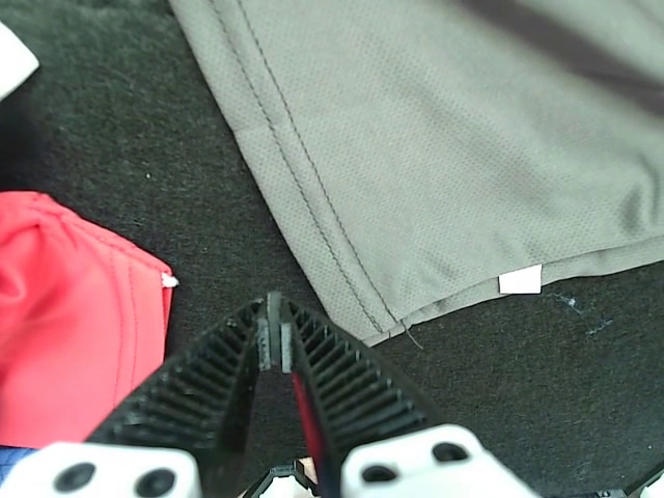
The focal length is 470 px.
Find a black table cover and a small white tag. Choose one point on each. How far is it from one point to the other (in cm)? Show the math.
Black table cover: pixel (125, 157), depth ≈ 14.4 cm
Small white tag: pixel (520, 280), depth ≈ 17.3 cm
Offset across the image ≈ 13.8 cm
Depth offset = 17.3 − 14.4 = 2.9 cm
Total distance = √(offset across the image² + depth offset²) = √(13.8² + 2.9²) = 14.1 cm
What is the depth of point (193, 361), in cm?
10.0
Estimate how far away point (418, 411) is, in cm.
8.8
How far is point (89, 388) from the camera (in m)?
0.185
